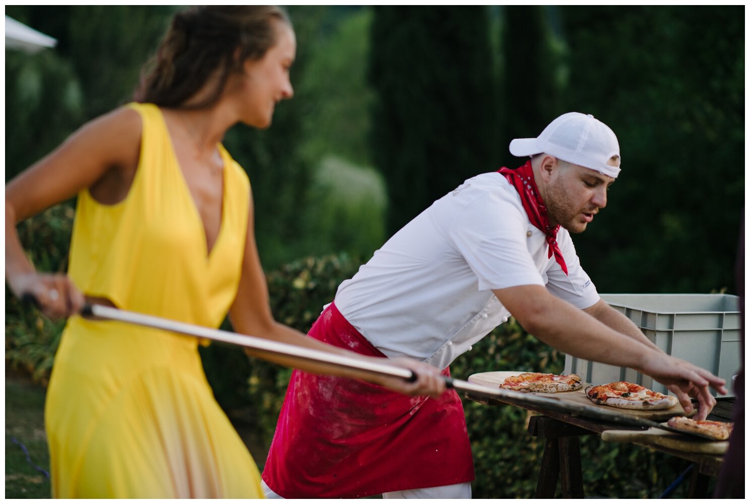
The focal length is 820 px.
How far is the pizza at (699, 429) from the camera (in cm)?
254.3
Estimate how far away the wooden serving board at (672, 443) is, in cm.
250.6
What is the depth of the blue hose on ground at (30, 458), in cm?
505.1
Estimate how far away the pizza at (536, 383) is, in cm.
322.7
